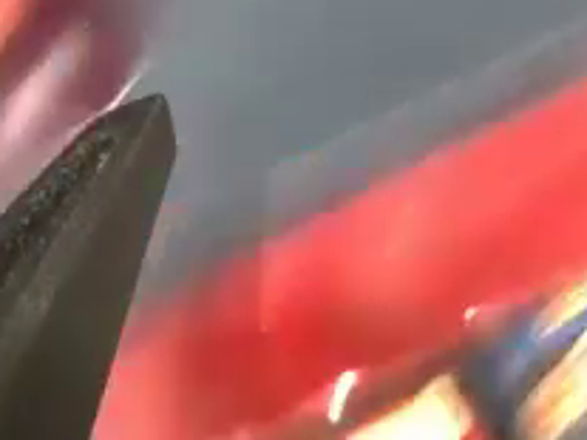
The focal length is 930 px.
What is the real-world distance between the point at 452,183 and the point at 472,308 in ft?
0.106

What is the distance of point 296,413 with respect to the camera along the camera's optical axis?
0.194 m

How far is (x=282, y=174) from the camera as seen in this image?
179 mm

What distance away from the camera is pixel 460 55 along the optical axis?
0.590 feet

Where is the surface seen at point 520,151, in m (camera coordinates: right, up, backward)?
(0.044, 0.013, -0.175)

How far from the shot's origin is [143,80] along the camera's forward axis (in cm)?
19.4

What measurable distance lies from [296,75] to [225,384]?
6.2 centimetres

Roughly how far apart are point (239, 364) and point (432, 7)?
0.080 m

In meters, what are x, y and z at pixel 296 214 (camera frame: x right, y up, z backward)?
(0.001, 0.001, -0.177)

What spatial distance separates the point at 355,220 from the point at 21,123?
6.3cm

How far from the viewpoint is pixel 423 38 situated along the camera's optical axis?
7.23 inches

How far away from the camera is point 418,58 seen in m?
0.182

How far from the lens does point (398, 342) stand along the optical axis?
0.192 m

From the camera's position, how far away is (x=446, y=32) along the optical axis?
183mm

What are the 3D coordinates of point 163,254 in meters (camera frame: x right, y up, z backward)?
(-0.023, -0.006, -0.180)

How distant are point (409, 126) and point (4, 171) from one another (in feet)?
0.253

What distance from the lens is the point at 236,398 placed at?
0.607ft

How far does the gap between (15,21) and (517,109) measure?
0.091 m
